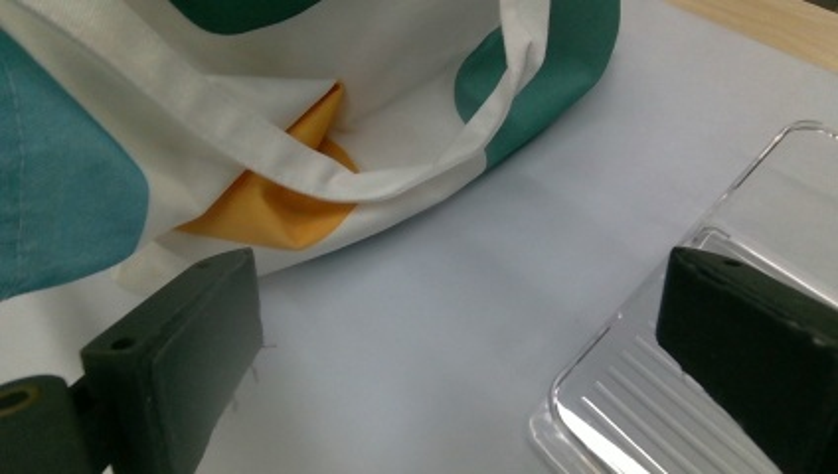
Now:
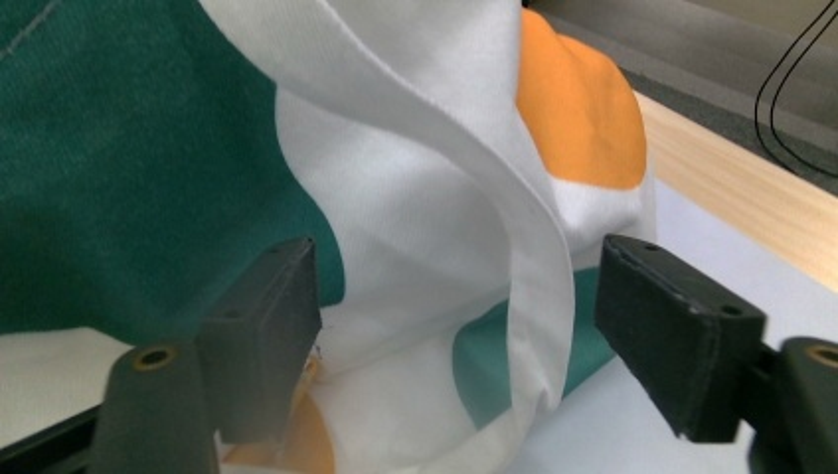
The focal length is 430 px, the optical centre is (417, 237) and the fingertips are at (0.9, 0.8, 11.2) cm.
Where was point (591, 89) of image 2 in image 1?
out of view
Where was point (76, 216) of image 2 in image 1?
out of view
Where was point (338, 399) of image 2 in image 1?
[360, 141]
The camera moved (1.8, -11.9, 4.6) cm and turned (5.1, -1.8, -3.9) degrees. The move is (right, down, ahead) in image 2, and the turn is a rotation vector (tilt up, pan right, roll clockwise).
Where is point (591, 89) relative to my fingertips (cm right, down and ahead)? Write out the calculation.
Same point in image 1: out of view, so can't triangulate
Estimated depth ≈ 17.9 cm
Right of the camera = (x - centre x) × depth / focal length = (591 - 417) × 17.9 / 430 = 7.2 cm
Down from the camera = (y - centre y) × depth / focal length = (89 - 237) × 17.9 / 430 = -6.2 cm
From the fingertips = (right, down, depth) - fingertips = (7.2, -6.2, 17.9) - (0.9, 0.8, 11.2) = (6.3, -7.0, 6.7) cm
Would the fingertips close on that exact spot? no
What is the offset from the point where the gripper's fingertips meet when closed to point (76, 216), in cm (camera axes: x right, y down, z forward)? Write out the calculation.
Same point in image 1: out of view, so can't triangulate
Estimated depth ≈ 9.6 cm
Right of the camera = (x - centre x) × depth / focal length = (76 - 417) × 9.6 / 430 = -7.6 cm
Down from the camera = (y - centre y) × depth / focal length = (216 - 237) × 9.6 / 430 = -0.5 cm
From the fingertips = (right, down, depth) - fingertips = (-7.6, -0.5, 9.6) - (0.9, 0.8, 11.2) = (-8.5, -1.3, -1.6) cm
Would the fingertips close on that exact spot? no
